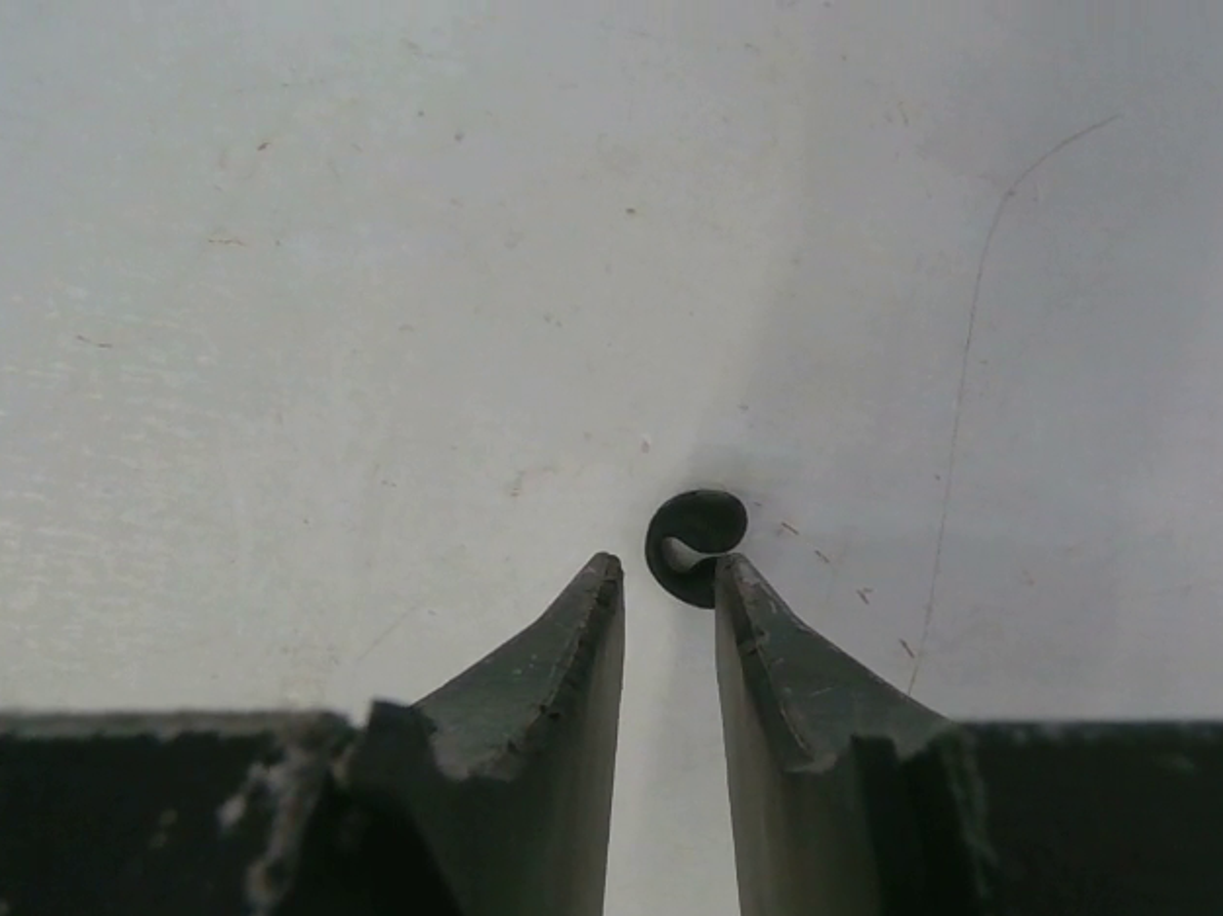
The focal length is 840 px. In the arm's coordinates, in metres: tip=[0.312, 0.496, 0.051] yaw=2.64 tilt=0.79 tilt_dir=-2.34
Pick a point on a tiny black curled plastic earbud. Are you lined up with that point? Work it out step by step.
Tiny black curled plastic earbud: at (700, 518)
Going straight down, the gripper lands at: (621, 527)
Error right in the image ≈ 0.017 m
Error up in the image ≈ 0.002 m
Image right, in the arm's axes = (cos(yaw), sin(yaw)) = (cos(2.64), sin(2.64)) = (-0.877, 0.481)
Image up, in the arm's axes = (-sin(yaw), cos(yaw)) = (-0.481, -0.877)
Move = error right × image right + error up × image up = 0.017 × (-0.877, 0.481) + 0.002 × (-0.481, -0.877) = (-0.016, 0.006) m
New position = tip + move = (0.312, 0.496) + (-0.016, 0.006) = (0.296, 0.502) m
Length of the move = √((-0.016)² + 0.006²) = 0.017 m
Lined up (within 0.02 m)? 0.017 < 0.02, so yes
